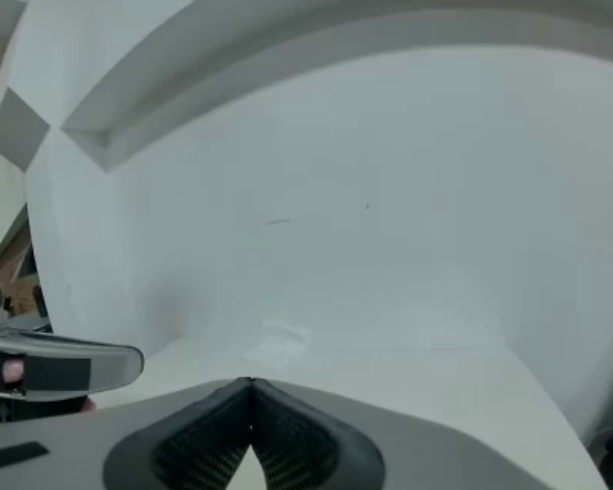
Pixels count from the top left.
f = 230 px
* **the surface at (294, 460) distance to camera:** 0.063 m
* **depth reading for the surface at (268, 115):** 0.442 m
* **range to the surface at (399, 241):** 0.413 m
* **the surface at (184, 109) distance to camera:** 0.486 m
* **range the surface at (399, 241) to the surface at (216, 431):** 0.408 m
